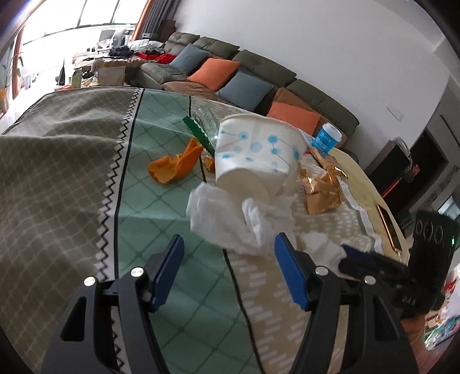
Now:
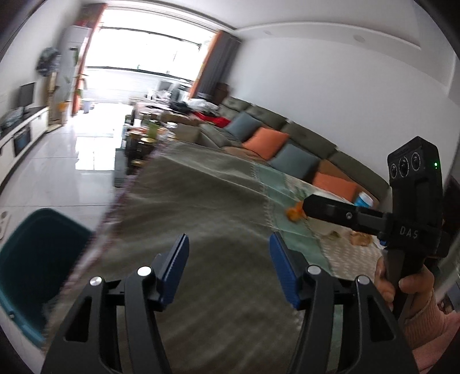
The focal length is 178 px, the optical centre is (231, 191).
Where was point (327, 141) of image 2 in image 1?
[284, 69]
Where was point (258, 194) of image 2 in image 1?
[105, 139]
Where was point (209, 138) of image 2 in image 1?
[150, 77]
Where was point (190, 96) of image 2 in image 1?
[133, 39]
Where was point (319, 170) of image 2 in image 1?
[275, 99]
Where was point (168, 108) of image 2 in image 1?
[106, 55]
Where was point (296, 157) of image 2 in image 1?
[248, 86]
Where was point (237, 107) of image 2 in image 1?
[184, 41]
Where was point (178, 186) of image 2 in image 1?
out of view
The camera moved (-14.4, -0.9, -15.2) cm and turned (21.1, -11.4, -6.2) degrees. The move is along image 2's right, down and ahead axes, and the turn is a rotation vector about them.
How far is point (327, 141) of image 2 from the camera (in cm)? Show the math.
In image 1: (284, 69)
Lens distortion: too large to triangulate
Estimated depth ~ 162.4 cm
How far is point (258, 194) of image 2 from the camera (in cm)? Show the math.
In image 1: (105, 139)
Lens distortion: too large to triangulate
Estimated depth ~ 32.3 cm
